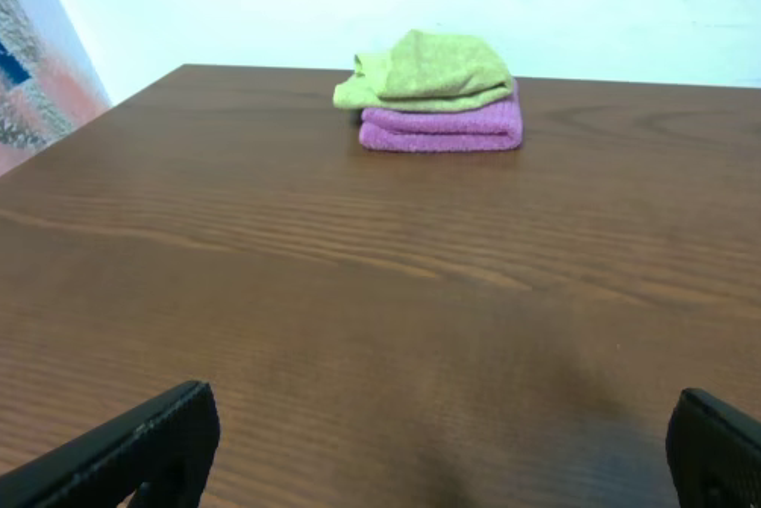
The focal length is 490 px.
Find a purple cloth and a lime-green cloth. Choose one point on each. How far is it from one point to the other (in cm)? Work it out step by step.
Purple cloth: pixel (484, 129), depth ~ 45.7 cm
Lime-green cloth: pixel (440, 73), depth ~ 47.1 cm
Difference in the image plane ~ 7.0 cm
Depth difference = 47.1 - 45.7 = 1.4 cm
Distance = sqrt(difference in the image plane**2 + depth difference**2) = sqrt(7.0**2 + 1.4**2) = 7.1 cm
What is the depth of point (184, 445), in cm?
8.4
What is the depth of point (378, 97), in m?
0.472
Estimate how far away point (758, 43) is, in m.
0.547
